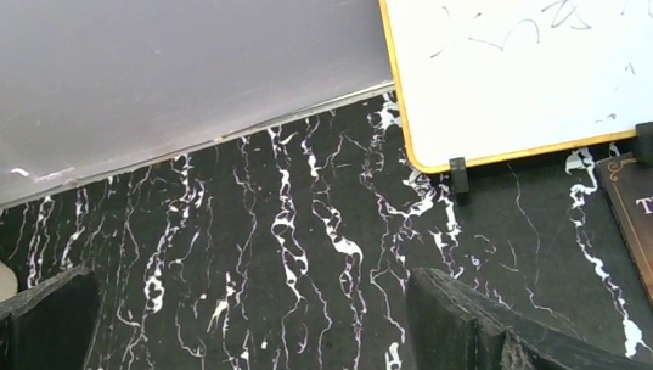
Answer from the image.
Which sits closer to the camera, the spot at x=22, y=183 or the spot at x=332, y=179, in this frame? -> The spot at x=332, y=179, it seems.
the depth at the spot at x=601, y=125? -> 46.2 cm or so.
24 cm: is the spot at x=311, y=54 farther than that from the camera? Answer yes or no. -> Yes.
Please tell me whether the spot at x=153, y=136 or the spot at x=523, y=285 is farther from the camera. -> I'd go with the spot at x=153, y=136.
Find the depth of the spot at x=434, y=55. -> Around 48.9 cm.
